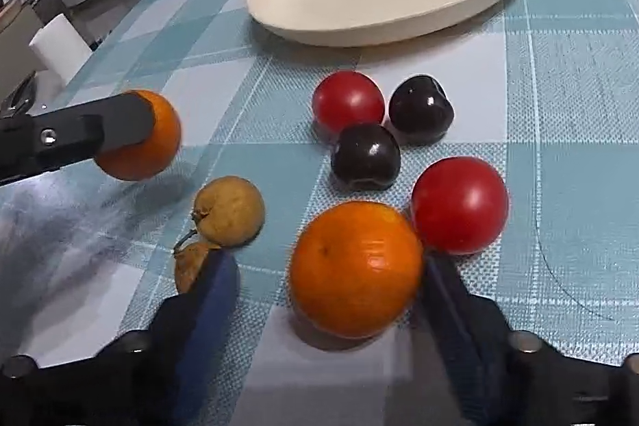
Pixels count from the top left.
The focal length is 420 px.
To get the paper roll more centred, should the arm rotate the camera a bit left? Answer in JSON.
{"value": "yes"}

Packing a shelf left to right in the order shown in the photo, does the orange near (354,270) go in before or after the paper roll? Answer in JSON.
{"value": "after"}

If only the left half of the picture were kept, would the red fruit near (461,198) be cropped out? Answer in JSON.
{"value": "yes"}

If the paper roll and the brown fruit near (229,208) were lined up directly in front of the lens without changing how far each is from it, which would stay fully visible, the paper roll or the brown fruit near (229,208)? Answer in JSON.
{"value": "the brown fruit"}

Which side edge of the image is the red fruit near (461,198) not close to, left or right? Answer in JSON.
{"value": "left"}

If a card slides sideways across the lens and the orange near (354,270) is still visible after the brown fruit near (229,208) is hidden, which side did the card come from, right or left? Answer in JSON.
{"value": "left"}

